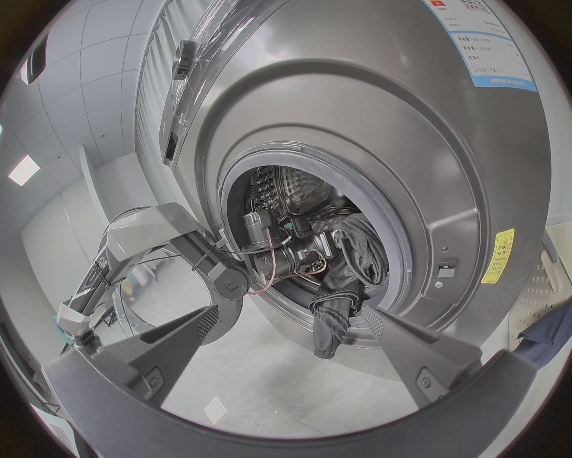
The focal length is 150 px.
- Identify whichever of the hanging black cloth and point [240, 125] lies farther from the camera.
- Farther: the hanging black cloth
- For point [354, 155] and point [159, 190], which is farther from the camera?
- That would be point [159, 190].
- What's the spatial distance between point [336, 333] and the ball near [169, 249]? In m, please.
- I can't spot any ball.
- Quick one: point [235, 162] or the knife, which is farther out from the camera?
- I don't see any knife in this image.
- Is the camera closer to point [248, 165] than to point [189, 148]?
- Yes.
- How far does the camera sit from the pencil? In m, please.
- I don't see a pencil.
